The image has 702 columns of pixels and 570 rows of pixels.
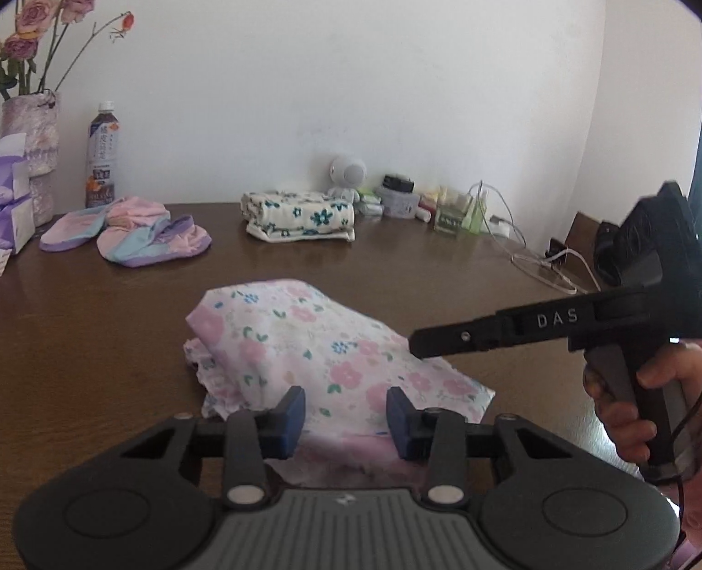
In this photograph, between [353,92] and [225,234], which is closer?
[225,234]

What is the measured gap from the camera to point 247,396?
0.160 meters

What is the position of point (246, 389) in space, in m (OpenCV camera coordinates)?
(-0.053, 0.052, 0.160)

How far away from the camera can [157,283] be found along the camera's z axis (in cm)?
32.5

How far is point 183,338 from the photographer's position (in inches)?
10.08

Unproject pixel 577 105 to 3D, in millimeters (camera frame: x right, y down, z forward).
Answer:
(1043, -857, 1154)

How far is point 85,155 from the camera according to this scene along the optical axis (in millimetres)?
461

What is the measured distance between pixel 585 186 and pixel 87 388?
1.881 meters

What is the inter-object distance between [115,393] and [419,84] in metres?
0.923

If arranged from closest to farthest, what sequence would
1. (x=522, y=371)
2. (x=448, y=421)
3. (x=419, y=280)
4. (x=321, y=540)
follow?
1. (x=321, y=540)
2. (x=448, y=421)
3. (x=522, y=371)
4. (x=419, y=280)

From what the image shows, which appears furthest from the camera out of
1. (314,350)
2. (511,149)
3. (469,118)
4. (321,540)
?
(511,149)

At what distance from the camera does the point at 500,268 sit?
0.647m

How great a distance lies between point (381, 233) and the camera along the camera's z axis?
66.8cm

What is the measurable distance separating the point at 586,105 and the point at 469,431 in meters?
1.819

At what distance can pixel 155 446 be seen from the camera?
0.072 metres

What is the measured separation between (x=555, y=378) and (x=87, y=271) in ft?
1.805

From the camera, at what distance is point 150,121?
52.5cm

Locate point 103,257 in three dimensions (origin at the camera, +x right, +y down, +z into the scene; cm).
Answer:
(-31.6, -4.2, 35.1)

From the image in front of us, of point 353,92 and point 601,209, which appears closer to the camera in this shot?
point 353,92

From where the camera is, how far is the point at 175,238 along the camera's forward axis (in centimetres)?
40.6

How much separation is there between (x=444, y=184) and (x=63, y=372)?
101.6 centimetres

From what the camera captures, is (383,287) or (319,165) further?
(319,165)

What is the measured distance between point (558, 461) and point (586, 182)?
1.792 m
